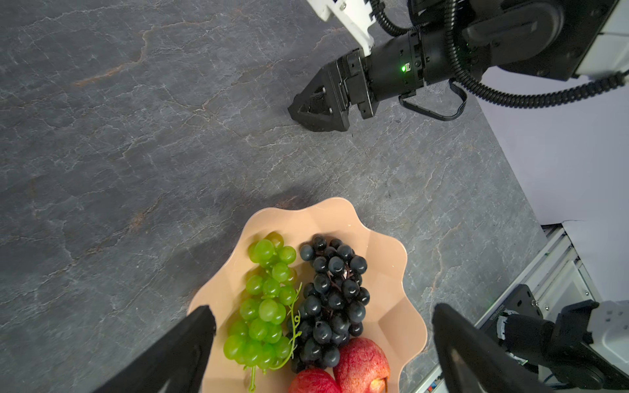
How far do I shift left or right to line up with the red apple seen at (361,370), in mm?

Right 46 millimetres.

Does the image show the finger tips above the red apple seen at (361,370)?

Yes.

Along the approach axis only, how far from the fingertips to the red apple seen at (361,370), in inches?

2.4 inches.

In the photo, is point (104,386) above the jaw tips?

No.

